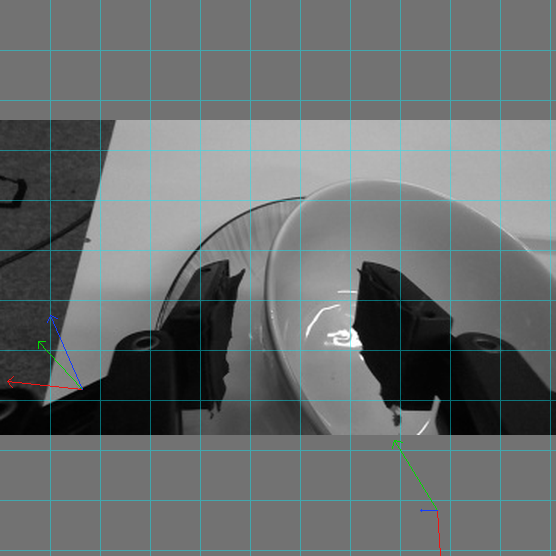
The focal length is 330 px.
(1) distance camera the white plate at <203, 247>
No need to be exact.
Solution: 148 millimetres
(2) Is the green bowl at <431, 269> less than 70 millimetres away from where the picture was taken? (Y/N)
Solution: N
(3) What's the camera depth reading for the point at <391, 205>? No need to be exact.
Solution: 139 millimetres
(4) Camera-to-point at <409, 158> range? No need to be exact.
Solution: 284 millimetres
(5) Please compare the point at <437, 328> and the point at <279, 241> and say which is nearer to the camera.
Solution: the point at <437, 328>
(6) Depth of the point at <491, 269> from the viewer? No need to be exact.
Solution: 144 millimetres
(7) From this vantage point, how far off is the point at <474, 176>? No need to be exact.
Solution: 293 millimetres
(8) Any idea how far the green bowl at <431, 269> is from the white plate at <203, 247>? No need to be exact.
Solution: 105 millimetres
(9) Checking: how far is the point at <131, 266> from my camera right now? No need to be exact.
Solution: 170 millimetres
